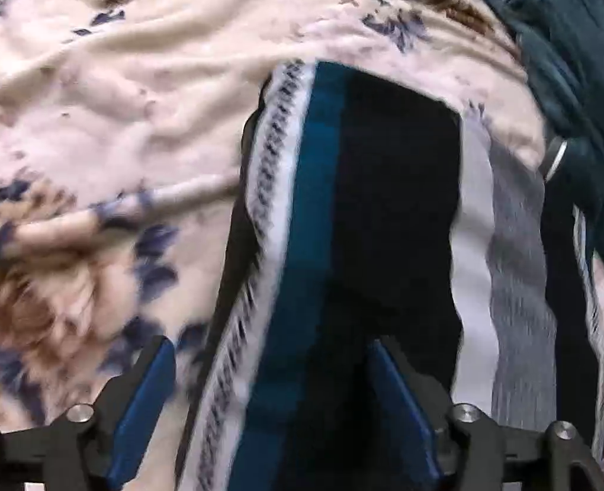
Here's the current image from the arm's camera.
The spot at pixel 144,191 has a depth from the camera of 0.201m.
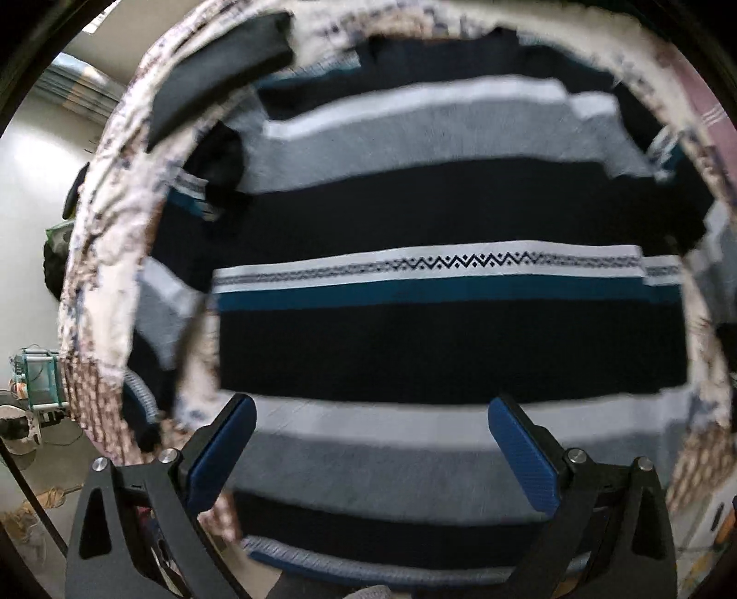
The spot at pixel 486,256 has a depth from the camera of 0.185m.
